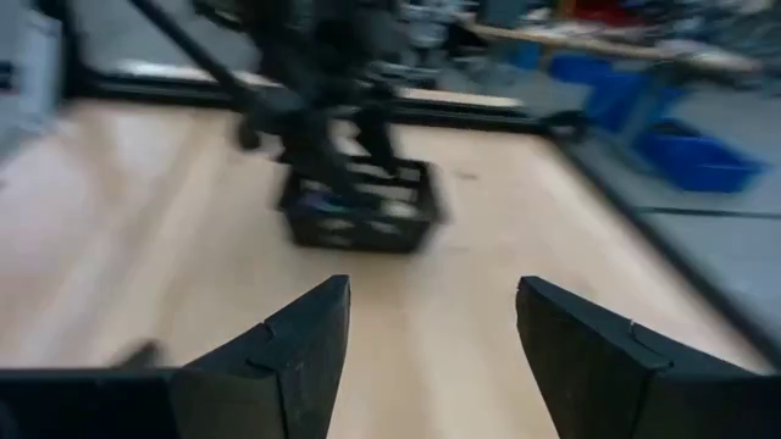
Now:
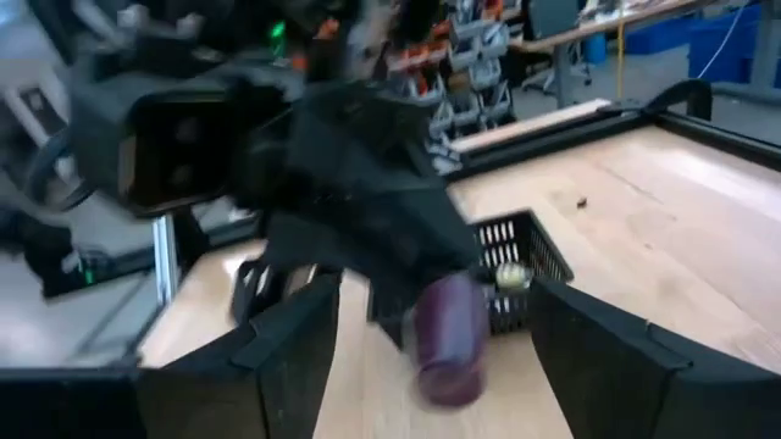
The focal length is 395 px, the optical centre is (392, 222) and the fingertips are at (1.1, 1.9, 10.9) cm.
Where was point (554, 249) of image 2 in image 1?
[438, 200]
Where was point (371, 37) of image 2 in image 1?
out of view
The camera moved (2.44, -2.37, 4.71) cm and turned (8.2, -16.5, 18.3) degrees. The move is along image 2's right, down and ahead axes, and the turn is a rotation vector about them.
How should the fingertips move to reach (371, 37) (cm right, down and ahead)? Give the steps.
Same point in image 1: out of view, so can't triangulate
Estimated depth ~ 14.1 cm
Right of the camera = (x - centre x) * depth / focal length = (371 - 392) * 14.1 / 395 = -0.7 cm
Down from the camera = (y - centre y) * depth / focal length = (37 - 222) * 14.1 / 395 = -6.6 cm
From the fingertips = (right, down, depth) - fingertips = (-0.7, -6.6, 14.1) - (1.1, 1.9, 10.9) = (-1.8, -8.5, 3.2) cm
If I closed now, would that point be between the fingertips? no
